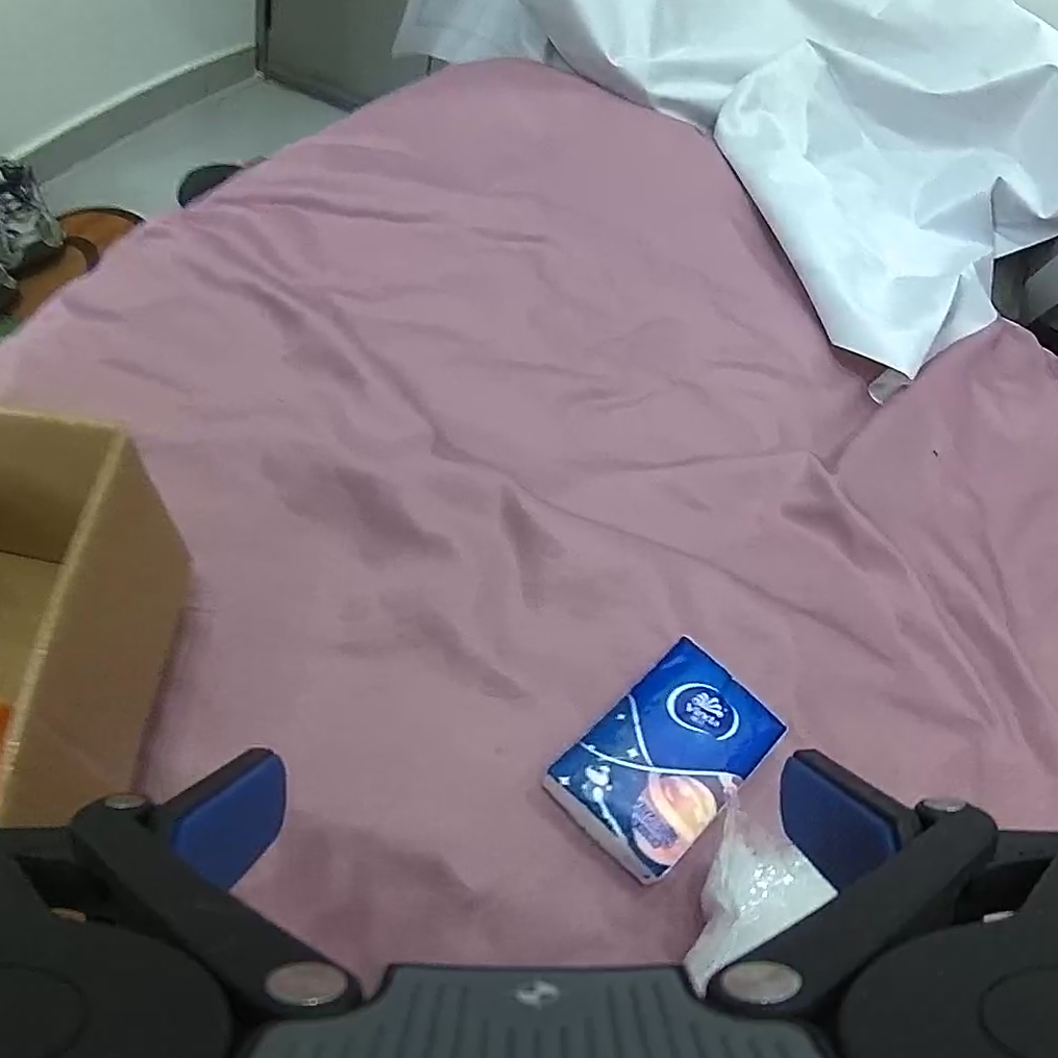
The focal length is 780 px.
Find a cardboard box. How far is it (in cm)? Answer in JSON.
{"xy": [37, 522], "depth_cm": 23.9}
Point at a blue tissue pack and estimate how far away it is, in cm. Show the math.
Location: (645, 781)
Opposite edges: (611, 709), (720, 810)
Span in the image = √((720 - 611)² + (810 - 709)²) = 149 px
True span ≈ 5.1 cm
Distance = focal length × true span / span in the image = 780 × 5.1 / 149 = 26.7 cm
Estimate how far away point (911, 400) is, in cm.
38.0
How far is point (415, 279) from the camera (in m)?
0.37
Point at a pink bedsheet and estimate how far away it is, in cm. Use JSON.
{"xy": [483, 395], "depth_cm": 34.1}
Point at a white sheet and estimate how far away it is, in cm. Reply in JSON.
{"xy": [911, 127], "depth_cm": 50.7}
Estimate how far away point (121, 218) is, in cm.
102.1
